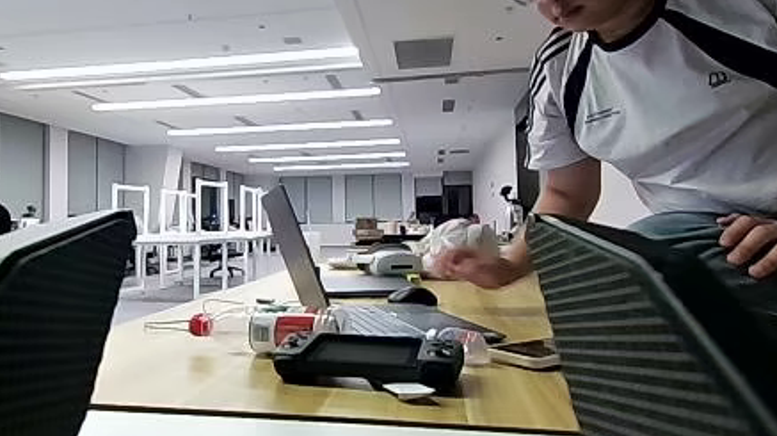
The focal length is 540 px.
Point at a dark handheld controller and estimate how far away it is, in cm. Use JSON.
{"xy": [308, 358], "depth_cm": 58.0}
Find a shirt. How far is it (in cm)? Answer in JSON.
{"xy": [726, 100], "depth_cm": 79.0}
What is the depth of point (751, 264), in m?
0.678
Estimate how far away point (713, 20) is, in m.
0.773
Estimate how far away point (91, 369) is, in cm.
8.4
